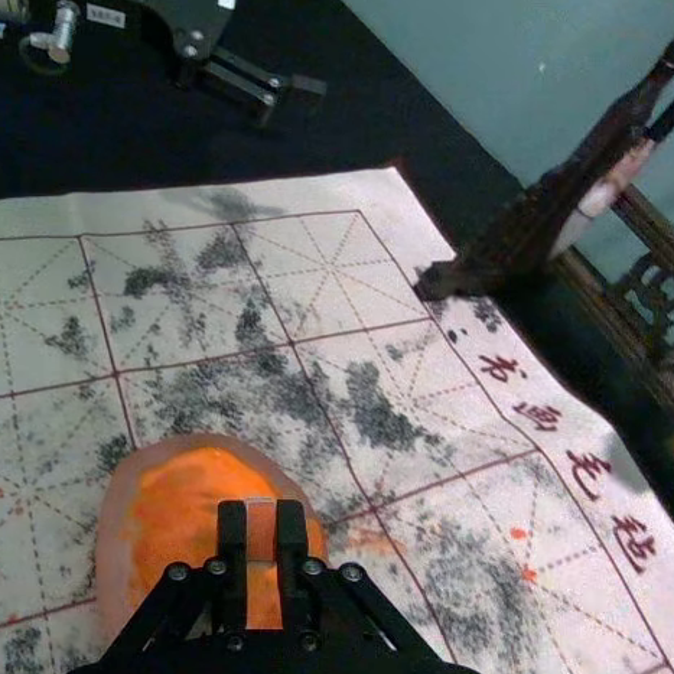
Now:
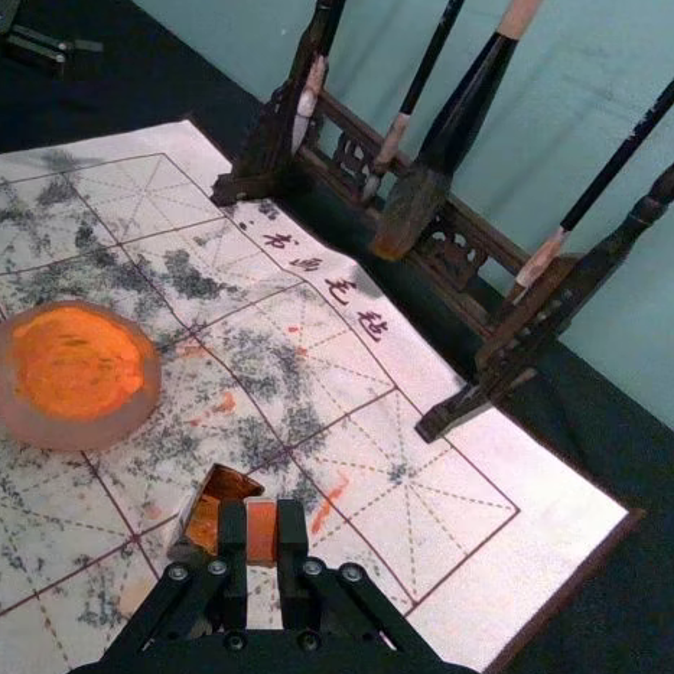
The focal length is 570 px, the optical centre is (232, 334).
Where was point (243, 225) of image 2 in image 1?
[452, 335]
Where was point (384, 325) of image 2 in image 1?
[650, 544]
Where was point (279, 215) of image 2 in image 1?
[501, 326]
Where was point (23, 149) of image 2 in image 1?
[191, 185]
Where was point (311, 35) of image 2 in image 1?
[635, 102]
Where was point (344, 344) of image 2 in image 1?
[590, 571]
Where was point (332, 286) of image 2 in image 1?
[577, 464]
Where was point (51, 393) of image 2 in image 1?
hidden
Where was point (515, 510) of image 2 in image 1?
out of view
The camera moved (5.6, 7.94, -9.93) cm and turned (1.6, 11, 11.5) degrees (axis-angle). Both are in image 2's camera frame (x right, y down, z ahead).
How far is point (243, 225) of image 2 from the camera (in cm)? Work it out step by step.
In image 1: (452, 335)
Lens distortion: small
Without the rotation = (452, 335) rotated by (-1.6, -11, -11.5) degrees = (332, 319)
Shift in y = 319 - 225 = 94 px
Pixels from centre = 319 - 334 = -15 px
Depth = (focal length · move down - pixels from centre · move ahead) / shift = (570 · 7.94 - (-15) · (-9.93)) / 94 = (4525.8 - 148.95) / 94 = 4376.85 / 94 = 46.6 cm
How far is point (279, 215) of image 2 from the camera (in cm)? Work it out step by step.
In image 1: (501, 326)
Lens distortion: small
Without the rotation = (501, 326) rotated by (-1.6, -11, -11.5) degrees = (373, 302)
Shift in x = 373 - 279 = 94 px
Pixels from centre = 373 - 232 = 141 px
Depth = (focal length · move right - pixels from centre · move ahead) / shift = (570 · 5.6 - 141 · (-9.93)) / 94 = (3192 - (-1400.13)) / 94 = 4592.13 / 94 = 48.9 cm
